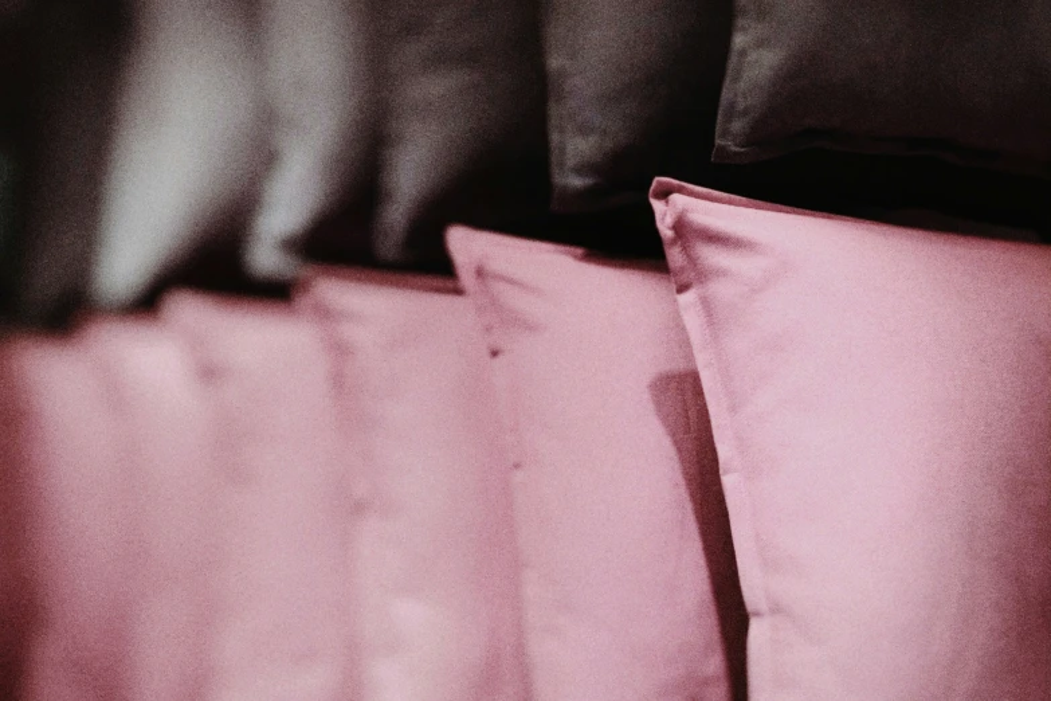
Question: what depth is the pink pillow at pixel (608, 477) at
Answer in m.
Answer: 1.002 meters.

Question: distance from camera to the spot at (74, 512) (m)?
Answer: 0.995 meters.

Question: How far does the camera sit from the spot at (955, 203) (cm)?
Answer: 118.7 centimeters.

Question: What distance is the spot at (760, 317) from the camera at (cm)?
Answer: 96.4 centimeters.

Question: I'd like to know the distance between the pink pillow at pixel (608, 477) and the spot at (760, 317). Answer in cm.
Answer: 16.6 centimeters.

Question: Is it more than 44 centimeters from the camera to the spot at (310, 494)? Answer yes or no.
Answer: Yes.

